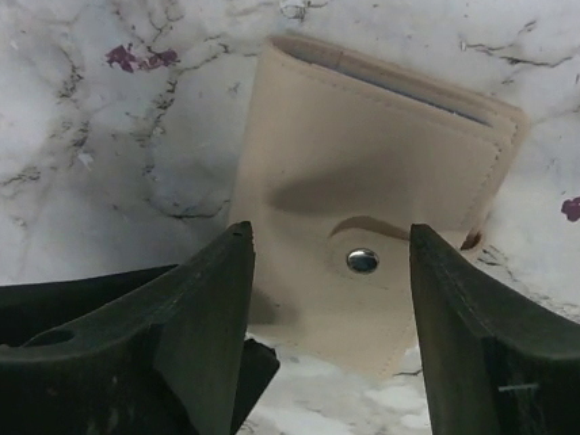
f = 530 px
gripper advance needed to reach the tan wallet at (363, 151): 21 mm
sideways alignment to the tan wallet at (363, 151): right: 10 mm
